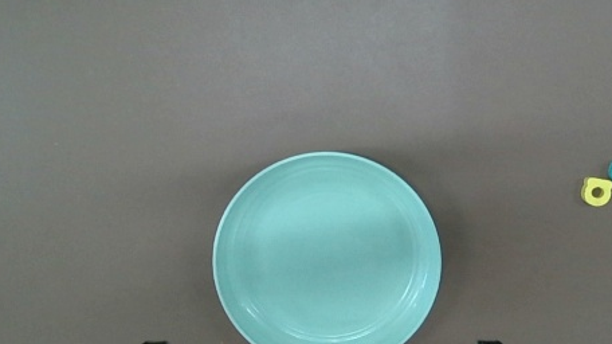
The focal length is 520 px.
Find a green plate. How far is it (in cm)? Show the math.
Pixel: (328, 264)
Edges: (214, 261), (440, 261)
Size in the image = 440 - 214 = 226 px
True size ≈ 19.6 cm
Distance = focal length × true size / size in the image = 520 × 19.6 / 226 = 45.1 cm
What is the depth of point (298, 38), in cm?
45.1
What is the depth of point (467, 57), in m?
0.455
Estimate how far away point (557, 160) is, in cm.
46.7
